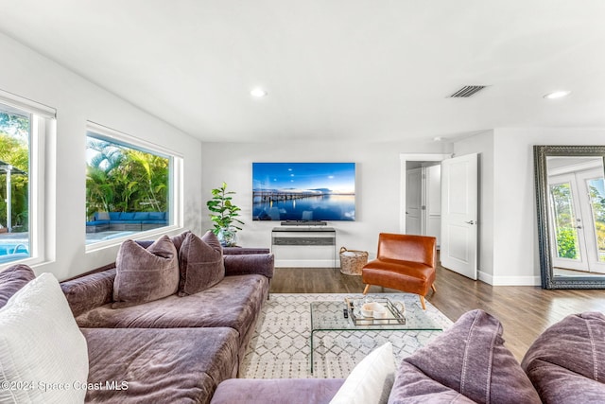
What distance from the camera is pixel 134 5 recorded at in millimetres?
1387

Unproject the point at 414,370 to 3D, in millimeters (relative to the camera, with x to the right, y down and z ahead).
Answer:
(302, 454, 718)

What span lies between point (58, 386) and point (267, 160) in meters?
4.09

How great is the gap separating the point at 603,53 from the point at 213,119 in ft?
11.6

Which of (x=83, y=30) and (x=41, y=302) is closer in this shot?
(x=41, y=302)

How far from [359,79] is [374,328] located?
1.95 metres

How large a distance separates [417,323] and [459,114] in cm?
251

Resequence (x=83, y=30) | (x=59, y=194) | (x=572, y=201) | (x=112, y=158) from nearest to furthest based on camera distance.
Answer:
1. (x=83, y=30)
2. (x=59, y=194)
3. (x=112, y=158)
4. (x=572, y=201)

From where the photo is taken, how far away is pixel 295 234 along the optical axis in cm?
468

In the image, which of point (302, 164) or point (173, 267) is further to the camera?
point (302, 164)

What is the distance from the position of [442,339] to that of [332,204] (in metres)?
3.92

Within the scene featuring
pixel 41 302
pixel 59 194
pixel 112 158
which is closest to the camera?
pixel 41 302

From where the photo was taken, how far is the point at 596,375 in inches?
24.5

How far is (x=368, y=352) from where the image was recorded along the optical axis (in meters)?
2.17

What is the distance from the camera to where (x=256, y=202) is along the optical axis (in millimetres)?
4695

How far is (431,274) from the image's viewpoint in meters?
3.12

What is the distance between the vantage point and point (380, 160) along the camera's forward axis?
185 inches

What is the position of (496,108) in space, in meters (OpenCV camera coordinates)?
(2.14, -1.03, 2.94)

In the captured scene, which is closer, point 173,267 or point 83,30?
point 83,30

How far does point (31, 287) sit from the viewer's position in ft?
3.57

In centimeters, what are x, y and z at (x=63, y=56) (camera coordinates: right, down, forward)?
(-169, -103, 189)

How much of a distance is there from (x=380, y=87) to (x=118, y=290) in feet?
8.84

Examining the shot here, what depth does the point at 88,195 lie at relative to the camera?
2.44 metres
